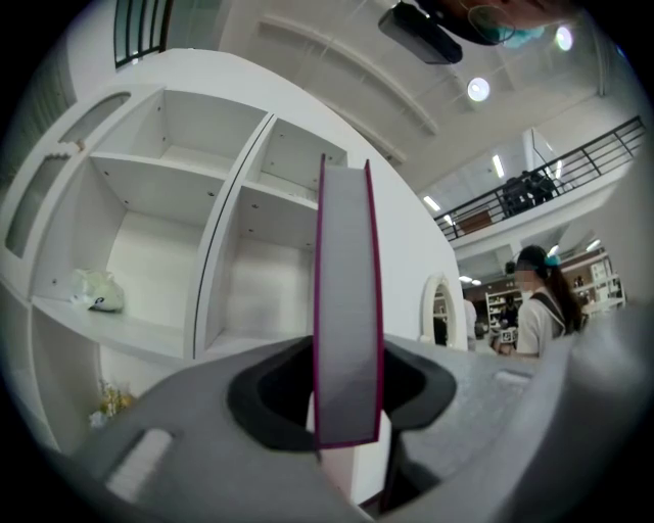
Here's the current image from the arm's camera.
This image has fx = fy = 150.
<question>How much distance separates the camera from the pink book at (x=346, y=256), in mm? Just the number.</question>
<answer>88</answer>
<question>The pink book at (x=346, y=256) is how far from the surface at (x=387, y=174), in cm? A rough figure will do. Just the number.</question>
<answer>138</answer>
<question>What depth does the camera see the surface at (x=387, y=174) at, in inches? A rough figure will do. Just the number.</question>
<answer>46</answer>
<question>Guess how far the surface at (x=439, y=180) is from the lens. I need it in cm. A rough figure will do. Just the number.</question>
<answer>257</answer>
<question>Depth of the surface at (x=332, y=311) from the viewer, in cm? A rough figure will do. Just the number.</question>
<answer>8</answer>
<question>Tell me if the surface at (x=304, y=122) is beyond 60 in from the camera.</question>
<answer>No</answer>
